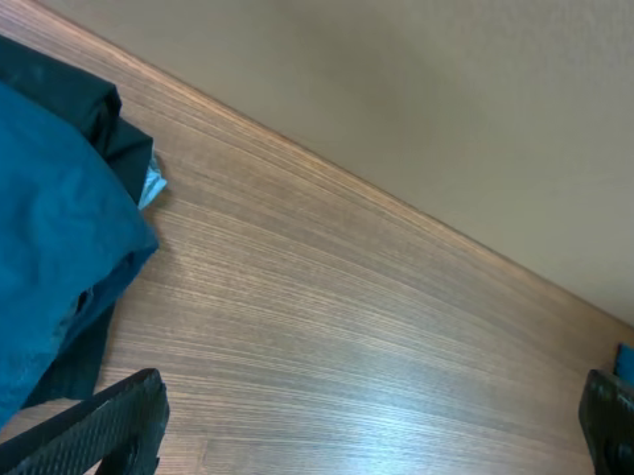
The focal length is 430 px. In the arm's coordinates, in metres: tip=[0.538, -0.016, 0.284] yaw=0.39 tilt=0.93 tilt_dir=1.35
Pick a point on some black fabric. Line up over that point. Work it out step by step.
Black fabric: at (73, 93)
Going straight down, the gripper lands at: (138, 360)
Gap right in the picture ~ -0.071 m
Gap up in the picture ~ 0.162 m
Picture right, in the arm's axes = (cos(yaw), sin(yaw)) = (cos(0.39), sin(0.39)) = (0.925, 0.380)
Picture up, in the arm's axes = (-sin(yaw), cos(yaw)) = (-0.380, 0.925)
Move = gap right * picture right + gap up * picture up = -0.071 * (0.925, 0.380) + 0.162 * (-0.380, 0.925) = (-0.127, 0.123) m
Target = tip + move = (0.538, -0.016) + (-0.127, 0.123) = (0.411, 0.107) m
Distance to move = sqrt((-0.127)**2 + 0.123**2) = 0.177 m
Lined up before the move (within 0.02 m)? 0.177 >= 0.02, so no
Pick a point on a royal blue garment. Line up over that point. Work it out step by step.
Royal blue garment: at (54, 239)
Going straight down, the gripper lands at: (138, 360)
Gap right in the picture ~ -0.064 m
Gap up in the picture ~ 0.065 m
Picture right, in the arm's axes = (cos(yaw), sin(yaw)) = (cos(0.39), sin(0.39)) = (0.925, 0.380)
Picture up, in the arm's axes = (-sin(yaw), cos(yaw)) = (-0.380, 0.925)
Move = gap right * picture right + gap up * picture up = -0.064 * (0.925, 0.380) + 0.065 * (-0.380, 0.925) = (-0.084, 0.036) m
Target = tip + move = (0.538, -0.016) + (-0.084, 0.036) = (0.454, 0.020) m
Distance to move = sqrt((-0.084)**2 + 0.036**2) = 0.091 m
Lined up before the move (within 0.02 m)? 0.091 >= 0.02, so no
